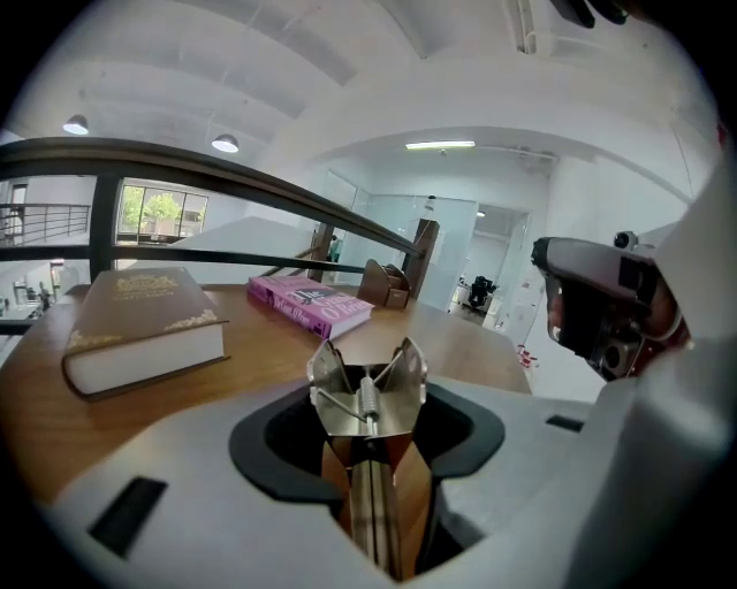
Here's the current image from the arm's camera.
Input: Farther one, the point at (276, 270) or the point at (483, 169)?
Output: the point at (483, 169)
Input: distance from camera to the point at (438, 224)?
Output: 4.4 ft
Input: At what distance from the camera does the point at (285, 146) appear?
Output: 9.8 ft
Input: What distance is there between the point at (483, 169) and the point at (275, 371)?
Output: 13.3 ft
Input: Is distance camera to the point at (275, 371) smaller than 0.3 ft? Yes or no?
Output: no
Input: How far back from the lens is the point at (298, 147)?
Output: 8.6 ft
